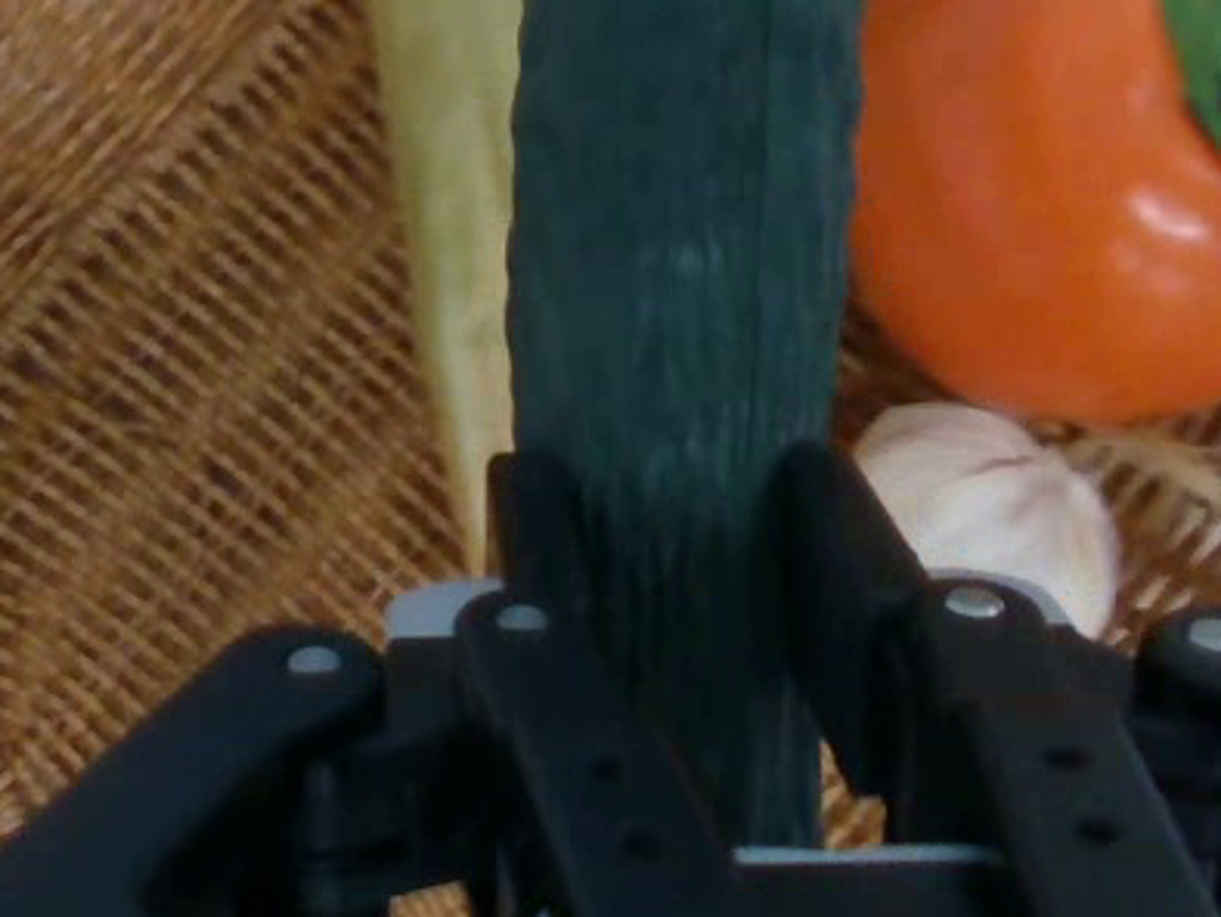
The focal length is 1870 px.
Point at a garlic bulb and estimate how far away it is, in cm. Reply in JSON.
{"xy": [980, 500], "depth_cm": 29.9}
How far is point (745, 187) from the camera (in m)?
0.181
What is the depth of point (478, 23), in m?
0.309
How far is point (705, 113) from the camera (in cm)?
18.0
